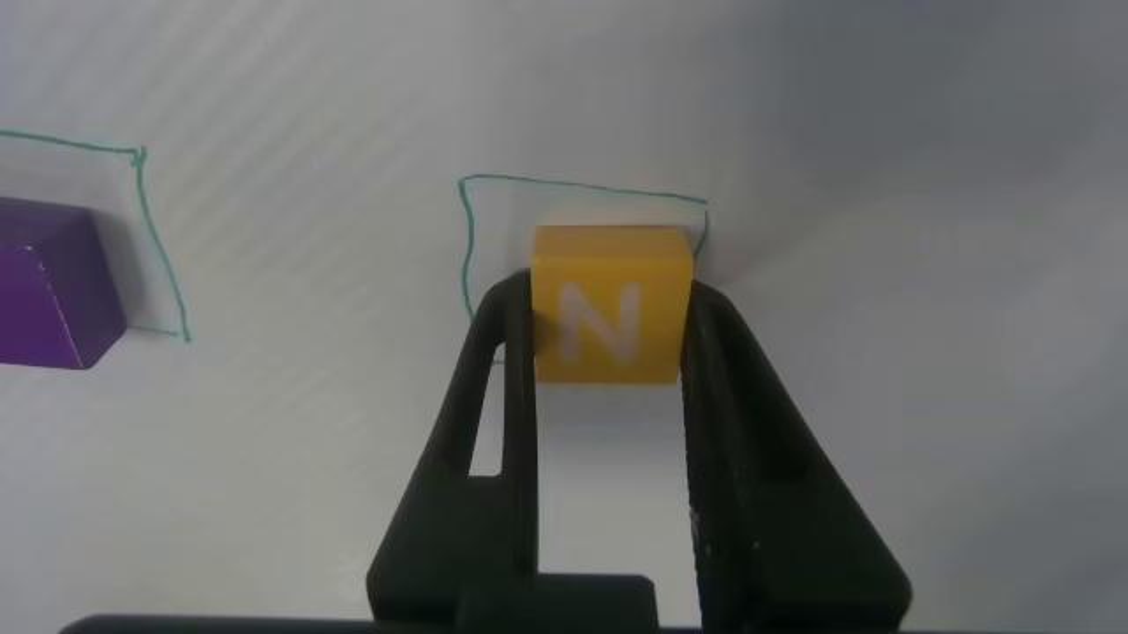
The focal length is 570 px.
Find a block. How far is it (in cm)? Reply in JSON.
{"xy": [612, 272], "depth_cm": 10.6}
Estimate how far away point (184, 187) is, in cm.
10.7
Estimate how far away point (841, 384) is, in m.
0.146
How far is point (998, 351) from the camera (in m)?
0.142
